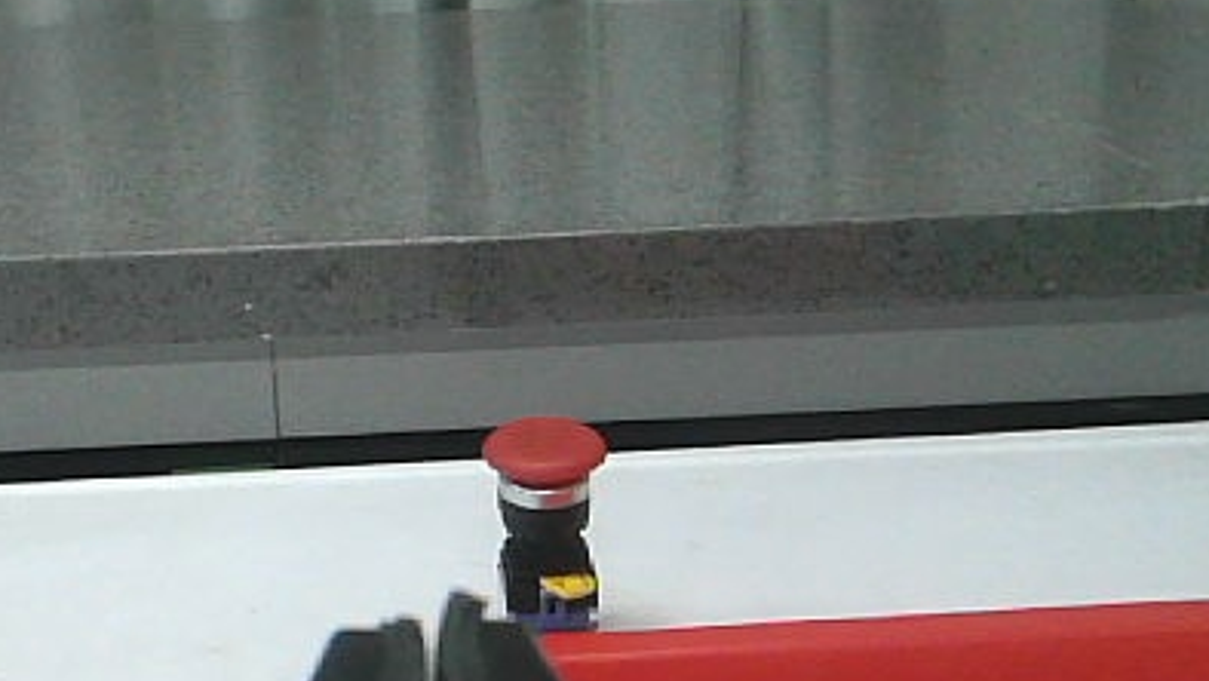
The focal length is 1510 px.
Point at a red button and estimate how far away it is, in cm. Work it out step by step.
Pixel: (535, 449)
Edges: (483, 452), (606, 452)
Size in pixels = 606 − 483 = 123 px
True size ≈ 3.8 cm
Distance from the camera = focal length × true size ÷ size in pixels = 1510 × 3.8 ÷ 123 = 46.7 cm
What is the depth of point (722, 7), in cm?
111.4
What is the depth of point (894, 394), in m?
0.634
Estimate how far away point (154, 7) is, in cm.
114.1
